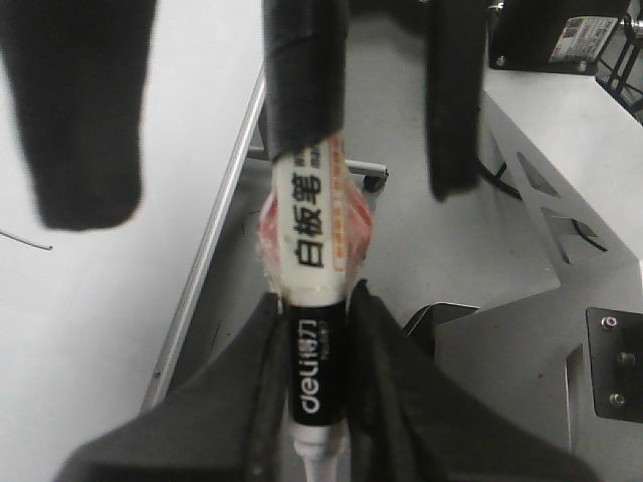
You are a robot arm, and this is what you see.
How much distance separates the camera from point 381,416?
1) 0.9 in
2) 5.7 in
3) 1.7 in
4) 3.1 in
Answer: 4
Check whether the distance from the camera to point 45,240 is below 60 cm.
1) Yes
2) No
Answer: 1
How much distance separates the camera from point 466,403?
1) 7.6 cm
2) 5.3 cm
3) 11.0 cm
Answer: 1
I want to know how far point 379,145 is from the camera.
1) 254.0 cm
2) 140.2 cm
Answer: 2
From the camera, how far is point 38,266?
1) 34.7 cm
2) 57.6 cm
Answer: 1
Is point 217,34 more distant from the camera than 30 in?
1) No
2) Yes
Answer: 1
